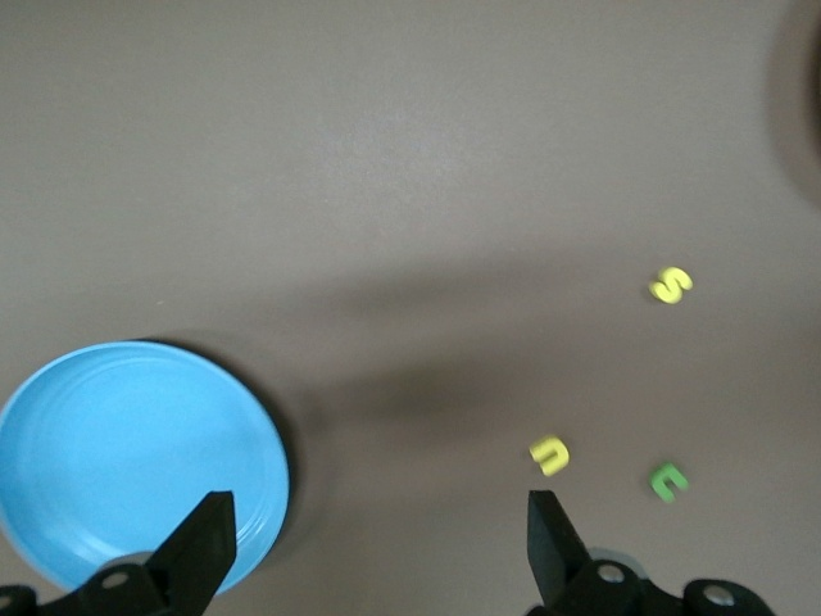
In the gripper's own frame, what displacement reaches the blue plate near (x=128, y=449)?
left: 19.4 centimetres / down: 5.1 centimetres / forward: 18.3 centimetres

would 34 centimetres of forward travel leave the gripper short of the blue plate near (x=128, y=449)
no

